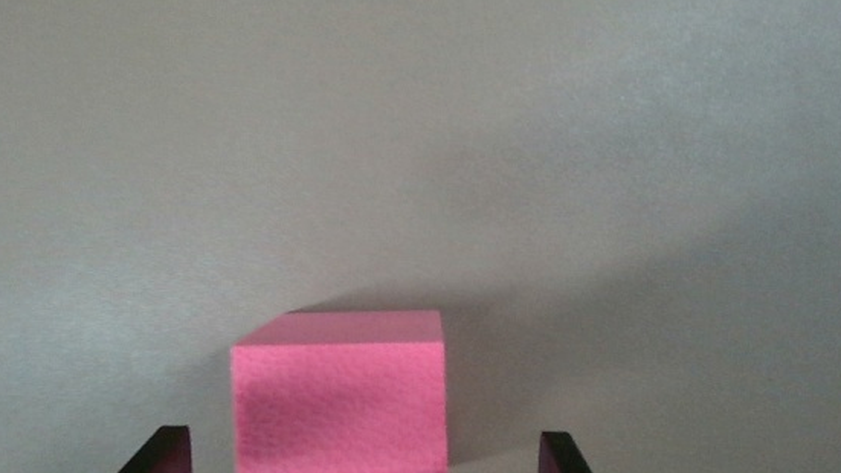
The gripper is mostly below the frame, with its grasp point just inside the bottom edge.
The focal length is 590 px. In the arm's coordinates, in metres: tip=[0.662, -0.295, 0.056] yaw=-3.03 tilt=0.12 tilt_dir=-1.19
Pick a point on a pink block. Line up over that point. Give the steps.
Pink block: pixel (342, 431)
Going straight down, the gripper lands at: (366, 460)
Gap right in the picture ≈ -0.007 m
Gap up in the picture ≈ 0.009 m
Picture right, in the arm's axes = (cos(yaw), sin(yaw)) = (cos(-3.03), sin(-3.03)) = (-0.994, -0.111)
Picture up, in the arm's axes = (-sin(yaw), cos(yaw)) = (0.111, -0.994)
Move = gap right · picture right + gap up · picture up = -0.007 · (-0.994, -0.111) + 0.009 · (0.111, -0.994) = (0.008, -0.008) m
Target = tip + move = (0.662, -0.295) + (0.008, -0.008) = (0.670, -0.303) m
Length of the move = √(0.008² + (-0.008)²) = 0.011 m
Lined up before moving (within 0.02 m)? 0.011 < 0.02, so yes
